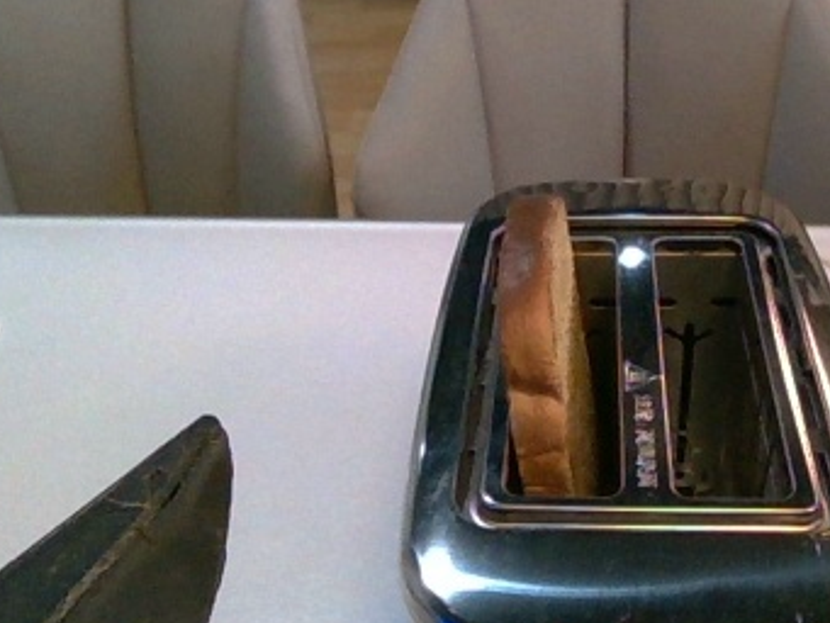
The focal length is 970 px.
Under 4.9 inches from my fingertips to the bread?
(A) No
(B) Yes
(A)
